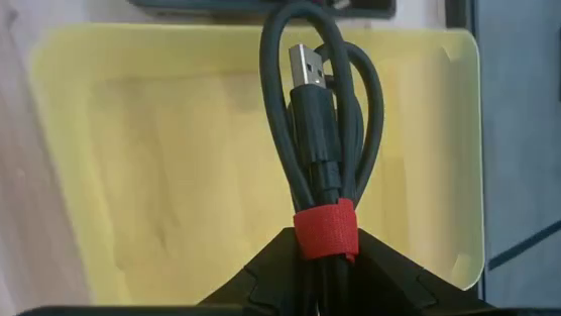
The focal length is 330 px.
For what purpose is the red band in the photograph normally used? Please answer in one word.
Fastening
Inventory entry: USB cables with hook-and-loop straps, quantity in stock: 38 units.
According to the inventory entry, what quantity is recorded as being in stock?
38 units
i need the depth for the yellow tray at 149,151
(Unit: millimetres) Tell me briefly.
The depth of the yellow tray at 149,151 is 192 millimetres.
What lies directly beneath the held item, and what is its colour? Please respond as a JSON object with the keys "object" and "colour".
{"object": "tray", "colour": "yellow"}
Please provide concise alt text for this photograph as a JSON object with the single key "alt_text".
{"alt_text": "A bundled black USB cable fastened with a red strap, held by a dark gripper above a yellow tray."}
How wide do my fingers need to spread to hold the red strap at 324,232? (Unit: millimetres) Tell me briefly.
Edge to edge, the red strap at 324,232 spans 17 millimetres.
